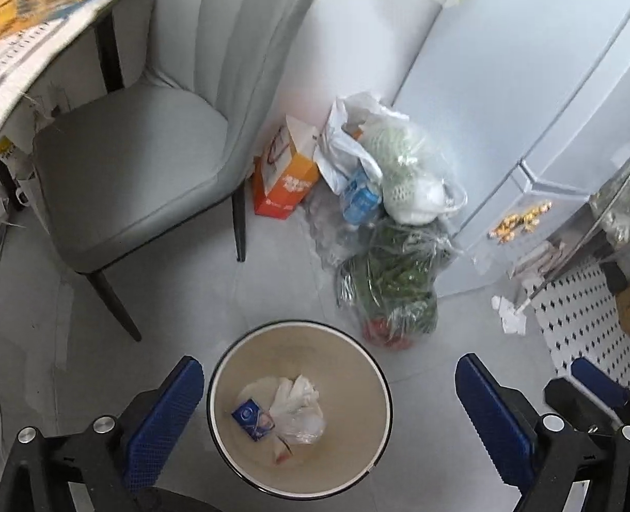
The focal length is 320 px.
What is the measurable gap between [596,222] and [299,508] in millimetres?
1345

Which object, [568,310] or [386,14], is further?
[568,310]

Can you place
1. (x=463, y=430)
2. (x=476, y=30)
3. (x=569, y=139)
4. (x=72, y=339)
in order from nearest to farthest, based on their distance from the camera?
1. (x=569, y=139)
2. (x=476, y=30)
3. (x=72, y=339)
4. (x=463, y=430)

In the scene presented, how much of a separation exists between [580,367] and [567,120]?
1.654 ft

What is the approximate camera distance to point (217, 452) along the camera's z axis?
2.110 feet

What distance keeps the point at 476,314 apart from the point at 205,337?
37.10 inches

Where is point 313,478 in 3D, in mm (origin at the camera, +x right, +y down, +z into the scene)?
(-5, 324, 381)

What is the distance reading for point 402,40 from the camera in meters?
0.748

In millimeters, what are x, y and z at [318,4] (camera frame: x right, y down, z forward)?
(1, -643, 625)

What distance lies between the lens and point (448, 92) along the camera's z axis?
0.697m

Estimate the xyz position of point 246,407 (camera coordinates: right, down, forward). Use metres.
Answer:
(-0.131, 0.281, 0.534)

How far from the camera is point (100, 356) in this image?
2.204 feet

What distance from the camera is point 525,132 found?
517 mm

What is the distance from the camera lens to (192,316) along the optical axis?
802 mm

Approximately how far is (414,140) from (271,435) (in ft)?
2.316

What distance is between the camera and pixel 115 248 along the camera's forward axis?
417 millimetres

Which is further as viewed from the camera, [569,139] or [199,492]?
[199,492]

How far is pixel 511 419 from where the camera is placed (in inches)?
2.58

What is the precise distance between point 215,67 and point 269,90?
0.835 ft

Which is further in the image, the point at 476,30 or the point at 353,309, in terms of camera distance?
the point at 353,309

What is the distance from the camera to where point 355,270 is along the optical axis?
84.7cm

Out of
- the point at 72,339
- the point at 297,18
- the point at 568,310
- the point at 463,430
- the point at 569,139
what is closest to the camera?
the point at 297,18

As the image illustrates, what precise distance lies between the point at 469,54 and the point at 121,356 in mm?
1165
